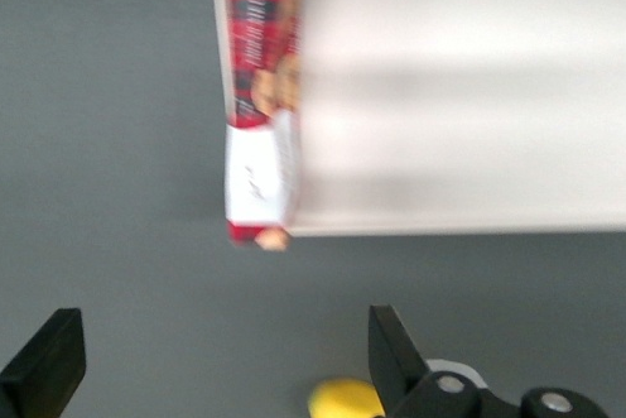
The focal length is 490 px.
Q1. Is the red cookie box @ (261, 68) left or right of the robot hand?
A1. right

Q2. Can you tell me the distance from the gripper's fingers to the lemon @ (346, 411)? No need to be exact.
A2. 36 cm

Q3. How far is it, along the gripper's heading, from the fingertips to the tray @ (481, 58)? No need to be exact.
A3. 22 cm

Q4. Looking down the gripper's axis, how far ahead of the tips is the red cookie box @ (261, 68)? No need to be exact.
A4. 18 cm

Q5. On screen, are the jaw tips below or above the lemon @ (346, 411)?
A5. above

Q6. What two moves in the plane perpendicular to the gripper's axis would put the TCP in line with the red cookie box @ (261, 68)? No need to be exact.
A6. 2 cm to the right / 8 cm up

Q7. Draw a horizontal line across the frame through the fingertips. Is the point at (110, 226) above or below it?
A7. above

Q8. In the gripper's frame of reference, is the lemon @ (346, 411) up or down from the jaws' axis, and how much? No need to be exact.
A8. 24 cm down

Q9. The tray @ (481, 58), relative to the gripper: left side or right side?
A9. right

